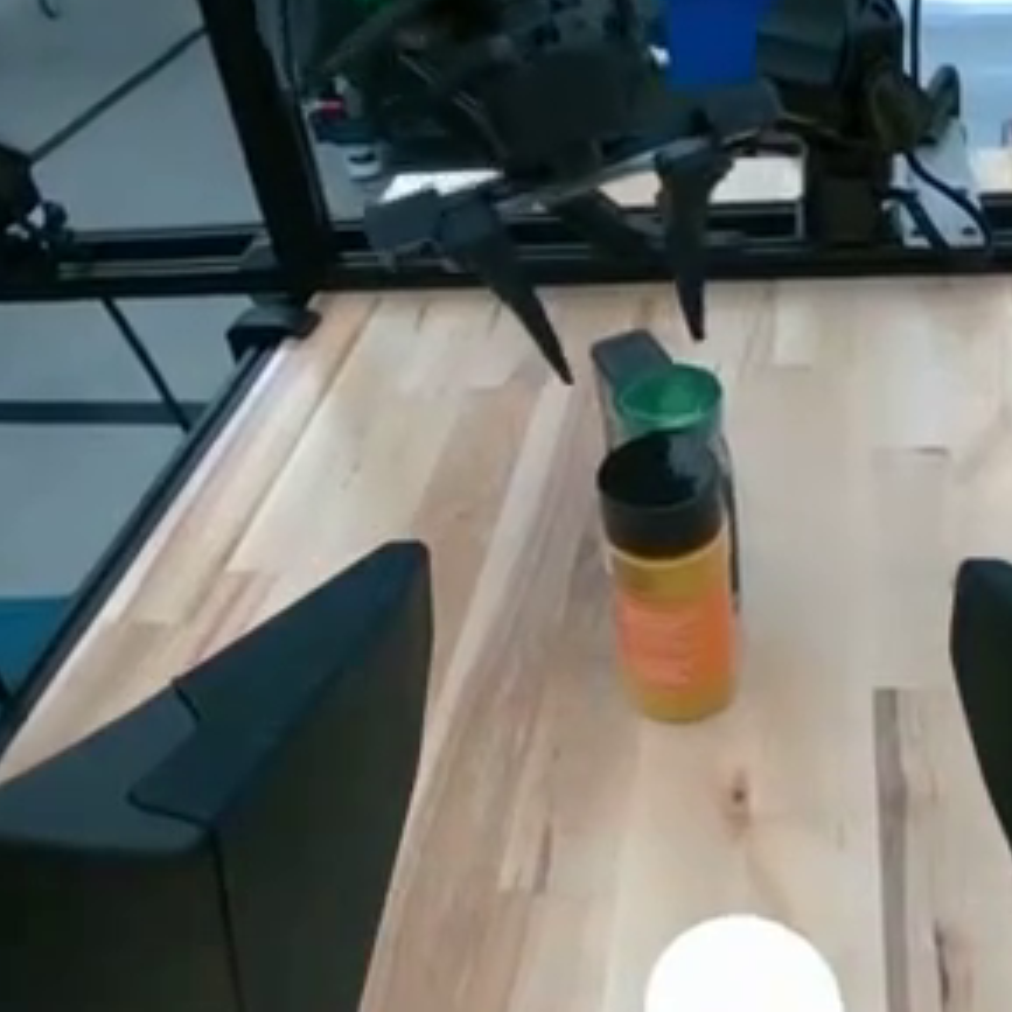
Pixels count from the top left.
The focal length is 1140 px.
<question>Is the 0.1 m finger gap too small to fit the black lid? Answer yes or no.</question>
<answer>no</answer>
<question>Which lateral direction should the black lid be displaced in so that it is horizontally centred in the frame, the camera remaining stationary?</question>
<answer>left</answer>
